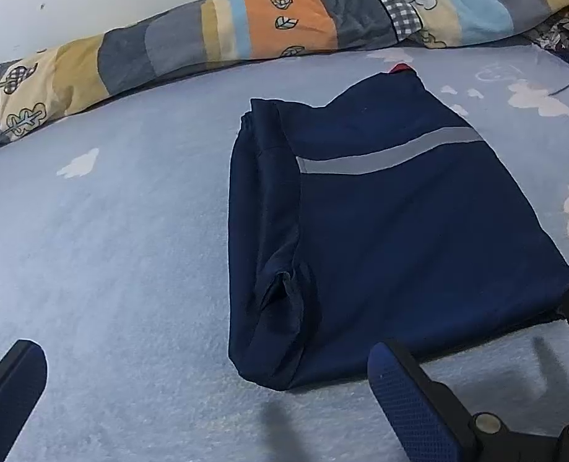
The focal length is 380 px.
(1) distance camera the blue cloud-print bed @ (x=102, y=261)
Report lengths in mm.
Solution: 346
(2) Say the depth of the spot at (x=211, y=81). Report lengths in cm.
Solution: 67.3
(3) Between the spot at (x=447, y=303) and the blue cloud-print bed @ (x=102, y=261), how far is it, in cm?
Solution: 31.0
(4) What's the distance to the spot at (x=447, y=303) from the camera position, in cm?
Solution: 22.8
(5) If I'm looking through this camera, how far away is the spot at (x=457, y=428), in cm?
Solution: 6.9
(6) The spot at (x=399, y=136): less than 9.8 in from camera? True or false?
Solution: false
